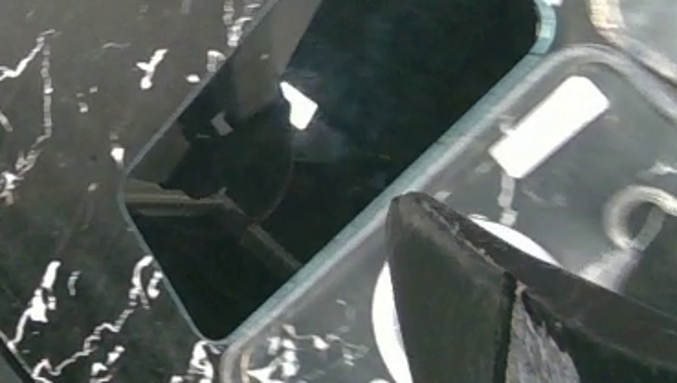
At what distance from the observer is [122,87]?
0.28 metres

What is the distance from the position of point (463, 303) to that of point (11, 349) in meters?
0.25

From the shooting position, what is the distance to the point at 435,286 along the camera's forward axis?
0.413 ft

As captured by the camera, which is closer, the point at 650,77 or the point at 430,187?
the point at 650,77

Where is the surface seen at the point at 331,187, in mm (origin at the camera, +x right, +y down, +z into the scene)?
(-3, -1, 243)

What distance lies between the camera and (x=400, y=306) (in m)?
0.15

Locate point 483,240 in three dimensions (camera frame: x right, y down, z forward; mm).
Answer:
(20, 7, 118)

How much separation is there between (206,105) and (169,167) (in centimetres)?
2.6

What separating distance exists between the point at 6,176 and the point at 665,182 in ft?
0.78

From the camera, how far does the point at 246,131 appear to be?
0.846 ft

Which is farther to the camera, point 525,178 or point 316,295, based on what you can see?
point 316,295

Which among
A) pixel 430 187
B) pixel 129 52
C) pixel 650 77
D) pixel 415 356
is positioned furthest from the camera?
pixel 129 52

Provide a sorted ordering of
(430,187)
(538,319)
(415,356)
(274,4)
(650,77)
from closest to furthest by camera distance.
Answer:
(538,319), (415,356), (650,77), (430,187), (274,4)

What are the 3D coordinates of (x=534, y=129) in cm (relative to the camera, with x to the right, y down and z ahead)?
(5.0, -1.7, 21.8)

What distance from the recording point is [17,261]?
0.31m

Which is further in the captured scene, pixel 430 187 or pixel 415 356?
pixel 430 187

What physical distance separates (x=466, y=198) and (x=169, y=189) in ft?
0.34

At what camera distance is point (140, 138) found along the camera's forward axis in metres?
0.28

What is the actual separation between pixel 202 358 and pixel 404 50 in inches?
4.79

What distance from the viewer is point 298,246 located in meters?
0.25

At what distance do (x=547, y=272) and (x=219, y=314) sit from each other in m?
0.17

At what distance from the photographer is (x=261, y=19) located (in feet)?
0.84

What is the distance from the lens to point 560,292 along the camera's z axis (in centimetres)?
10.0
